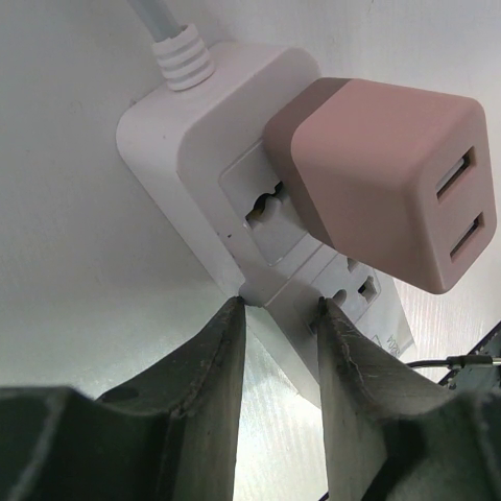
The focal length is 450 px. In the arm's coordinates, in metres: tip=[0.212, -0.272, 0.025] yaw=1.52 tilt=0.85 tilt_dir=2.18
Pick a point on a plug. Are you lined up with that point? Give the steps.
Plug: at (376, 146)
Spot straight below the gripper: (244, 284)
Error right in the picture ≈ -0.015 m (measured parallel to the ground, though from here the point appears right of the landing spot)
Error up in the picture ≈ 0.060 m
Picture right, in the arm's axes = (cos(yaw), sin(yaw)) = (cos(1.52), sin(1.52)) = (0.051, 0.999)
Picture up, in the arm's axes = (-sin(yaw), cos(yaw)) = (-0.999, 0.051)
Move = error right × picture right + error up × picture up = -0.015 × (0.051, 0.999) + 0.060 × (-0.999, 0.051) = (-0.061, -0.012) m
Target = tip + move = (0.212, -0.272) + (-0.061, -0.012) = (0.151, -0.284) m
Distance to move = √((-0.061)² + (-0.012)²) = 0.062 m
Lined up (within 0.02 m)? 0.062 ≥ 0.02, so no
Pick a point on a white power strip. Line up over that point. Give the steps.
White power strip: at (189, 133)
Spot straight below the gripper: (244, 284)
Error right in the picture ≈ -0.036 m
Error up in the picture ≈ 0.061 m
Picture right, in the arm's axes = (cos(yaw), sin(yaw)) = (cos(1.52), sin(1.52)) = (0.051, 0.999)
Picture up, in the arm's axes = (-sin(yaw), cos(yaw)) = (-0.999, 0.051)
Move = error right × picture right + error up × picture up = -0.036 × (0.051, 0.999) + 0.061 × (-0.999, 0.051) = (-0.063, -0.033) m
Target = tip + move = (0.212, -0.272) + (-0.063, -0.033) = (0.149, -0.305) m
Distance to move = √((-0.063)² + (-0.033)²) = 0.071 m
Lined up to begin with (within 0.02 m)? 0.071 ≥ 0.02, so no
